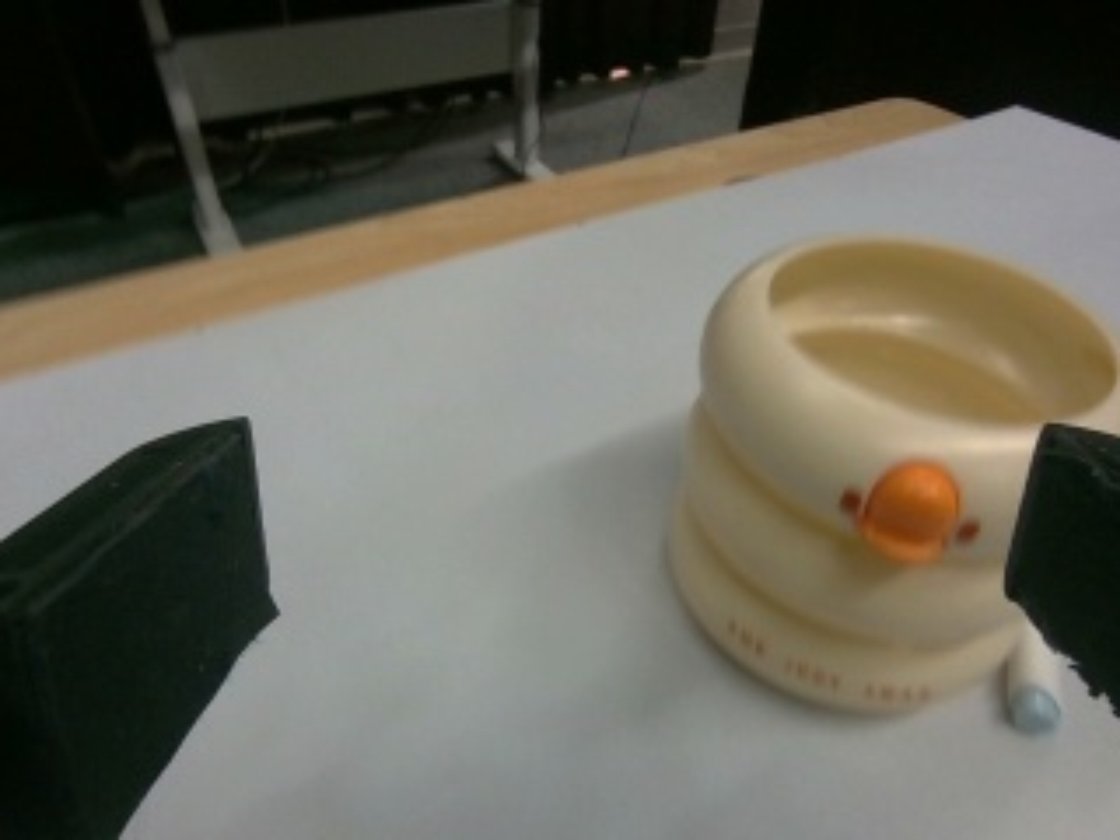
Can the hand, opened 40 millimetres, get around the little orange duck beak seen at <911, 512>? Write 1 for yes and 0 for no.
1

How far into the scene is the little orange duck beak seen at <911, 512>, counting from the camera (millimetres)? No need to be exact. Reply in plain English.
The range from the camera to the little orange duck beak seen at <911, 512> is 148 millimetres.

